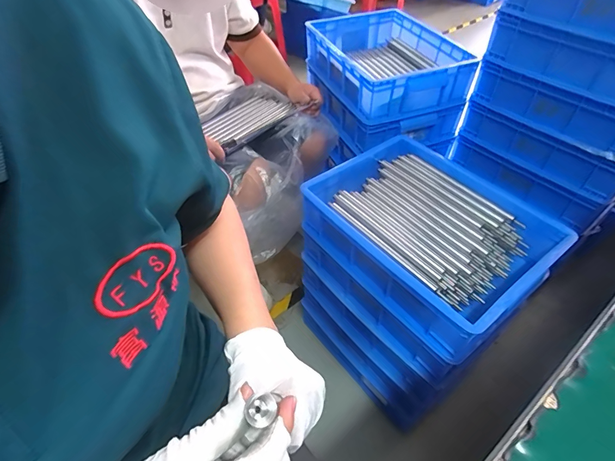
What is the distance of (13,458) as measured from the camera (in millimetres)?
159

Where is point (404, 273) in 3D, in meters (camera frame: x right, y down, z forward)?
(0.151, 0.067, 0.571)

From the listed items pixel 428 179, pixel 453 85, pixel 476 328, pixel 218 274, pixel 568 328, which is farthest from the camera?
pixel 568 328

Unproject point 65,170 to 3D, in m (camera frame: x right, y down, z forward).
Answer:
(-0.116, -0.028, 0.175)

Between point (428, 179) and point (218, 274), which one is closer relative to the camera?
point (218, 274)

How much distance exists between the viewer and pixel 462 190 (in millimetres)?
724

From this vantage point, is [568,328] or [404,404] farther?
[568,328]

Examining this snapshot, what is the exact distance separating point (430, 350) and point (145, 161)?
0.55m

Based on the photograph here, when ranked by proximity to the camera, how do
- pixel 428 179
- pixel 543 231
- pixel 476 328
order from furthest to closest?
1. pixel 428 179
2. pixel 543 231
3. pixel 476 328

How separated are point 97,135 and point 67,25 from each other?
5.2 centimetres

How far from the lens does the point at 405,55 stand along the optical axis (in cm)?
102.2

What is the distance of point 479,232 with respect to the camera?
66.5 centimetres

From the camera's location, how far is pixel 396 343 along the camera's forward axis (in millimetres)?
705

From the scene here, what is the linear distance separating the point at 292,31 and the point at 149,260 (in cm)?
228.4

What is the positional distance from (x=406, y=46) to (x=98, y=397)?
110.4 centimetres

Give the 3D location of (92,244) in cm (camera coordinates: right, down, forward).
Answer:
(-10.8, 0.7, 18.4)

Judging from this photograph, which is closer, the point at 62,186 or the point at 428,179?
the point at 62,186

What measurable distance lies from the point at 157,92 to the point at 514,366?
1096 mm

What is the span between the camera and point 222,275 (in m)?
0.35

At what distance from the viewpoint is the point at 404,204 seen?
28.43 inches

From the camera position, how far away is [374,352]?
79.7 centimetres

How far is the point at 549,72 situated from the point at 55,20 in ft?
2.97

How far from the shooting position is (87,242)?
18.3cm
